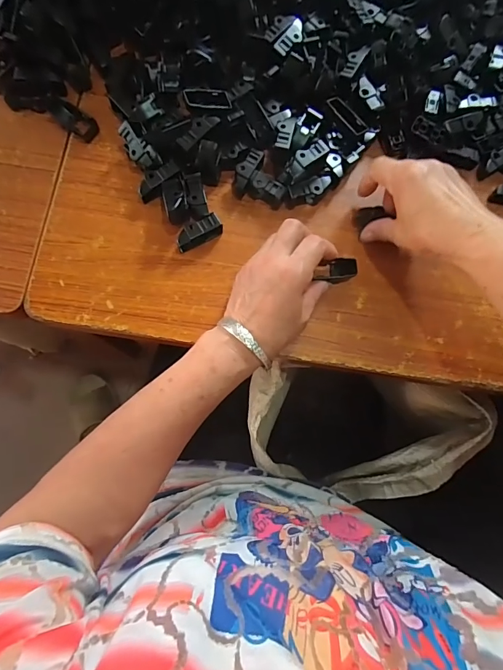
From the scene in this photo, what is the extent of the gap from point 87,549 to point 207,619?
127 millimetres

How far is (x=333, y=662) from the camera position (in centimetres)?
20.2

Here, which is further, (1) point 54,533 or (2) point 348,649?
(1) point 54,533

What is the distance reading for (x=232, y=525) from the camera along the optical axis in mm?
338

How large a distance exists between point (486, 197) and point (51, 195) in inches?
18.84

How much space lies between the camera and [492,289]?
0.307 metres

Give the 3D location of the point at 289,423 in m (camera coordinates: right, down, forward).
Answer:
(0.064, 0.148, 0.656)

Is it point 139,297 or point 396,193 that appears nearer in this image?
point 396,193

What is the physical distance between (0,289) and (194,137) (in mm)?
246

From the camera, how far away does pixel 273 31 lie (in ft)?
1.390

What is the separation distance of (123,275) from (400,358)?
296mm

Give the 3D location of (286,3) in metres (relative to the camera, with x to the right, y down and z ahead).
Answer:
(0.040, -0.373, 0.443)

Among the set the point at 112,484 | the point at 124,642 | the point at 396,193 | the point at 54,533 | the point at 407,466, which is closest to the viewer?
the point at 124,642

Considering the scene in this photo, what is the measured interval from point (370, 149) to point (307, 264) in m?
0.210

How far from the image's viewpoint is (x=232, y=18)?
1.411 feet

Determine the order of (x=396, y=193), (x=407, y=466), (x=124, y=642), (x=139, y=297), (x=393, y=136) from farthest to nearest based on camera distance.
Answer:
(x=407, y=466), (x=393, y=136), (x=139, y=297), (x=396, y=193), (x=124, y=642)

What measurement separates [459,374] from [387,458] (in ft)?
0.523

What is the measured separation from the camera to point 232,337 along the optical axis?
1.135 ft

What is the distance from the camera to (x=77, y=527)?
0.936 ft

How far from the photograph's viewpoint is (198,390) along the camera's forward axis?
12.99 inches

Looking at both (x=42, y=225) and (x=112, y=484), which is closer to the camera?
(x=112, y=484)

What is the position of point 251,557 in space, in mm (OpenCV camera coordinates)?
(0, 141, 249)

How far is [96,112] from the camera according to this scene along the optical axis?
432 millimetres
